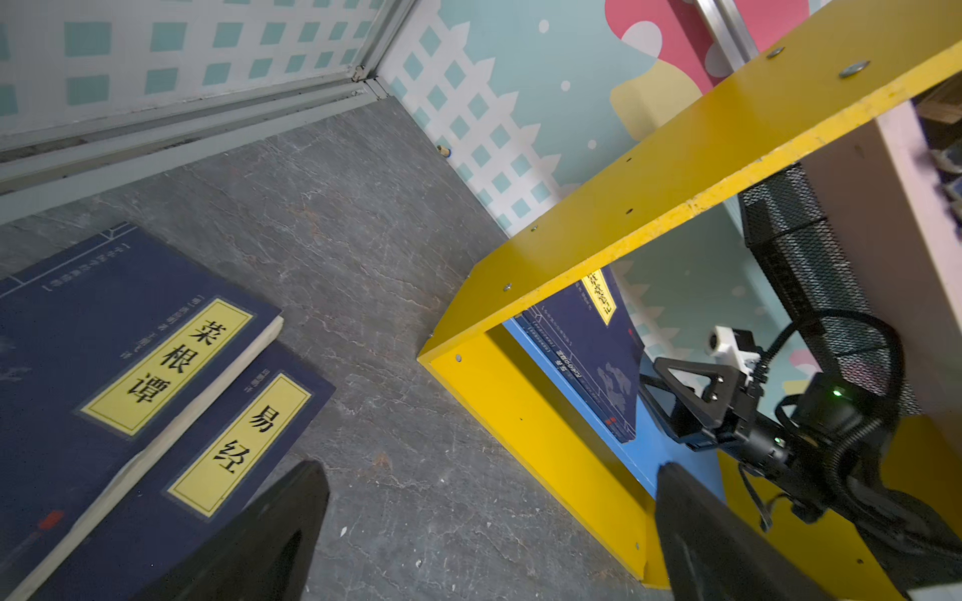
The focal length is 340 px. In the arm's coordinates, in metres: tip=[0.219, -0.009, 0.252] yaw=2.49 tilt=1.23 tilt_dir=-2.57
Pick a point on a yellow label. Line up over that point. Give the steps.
Yellow label: at (138, 395)
Going straight down, the gripper lands at: (243, 525)
Error right in the picture ≈ -0.086 m
Error up in the picture ≈ 0.060 m
Picture right, in the arm's axes = (cos(yaw), sin(yaw)) = (cos(2.49), sin(2.49)) = (-0.795, 0.606)
Picture up, in the arm's axes = (-sin(yaw), cos(yaw)) = (-0.606, -0.795)
Move = error right * picture right + error up * picture up = -0.086 * (-0.795, 0.606) + 0.060 * (-0.606, -0.795) = (0.032, -0.100) m
New position = tip + move = (0.219, -0.009) + (0.032, -0.100) = (0.251, -0.109) m
Length of the move = sqrt(0.032^2 + (-0.100)^2) = 0.105 m
Lined up to begin with (within 0.02 m)? 0.105 >= 0.02, so no
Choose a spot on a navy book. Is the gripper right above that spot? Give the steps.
Navy book: at (579, 324)
Going straight down, the gripper lands at: (243, 525)
Error right in the picture ≈ 0.218 m
Error up in the picture ≈ 0.169 m
Picture right, in the arm's axes = (cos(yaw), sin(yaw)) = (cos(2.49), sin(2.49)) = (-0.795, 0.606)
Picture up, in the arm's axes = (-sin(yaw), cos(yaw)) = (-0.606, -0.795)
Move = error right * picture right + error up * picture up = 0.218 * (-0.795, 0.606) + 0.169 * (-0.606, -0.795) = (-0.276, -0.002) m
New position = tip + move = (0.219, -0.009) + (-0.276, -0.002) = (-0.057, -0.011) m
Length of the move = sqrt((-0.276)^2 + (-0.002)^2) = 0.276 m
Lined up (within 0.02 m)? 0.276 >= 0.02, so no
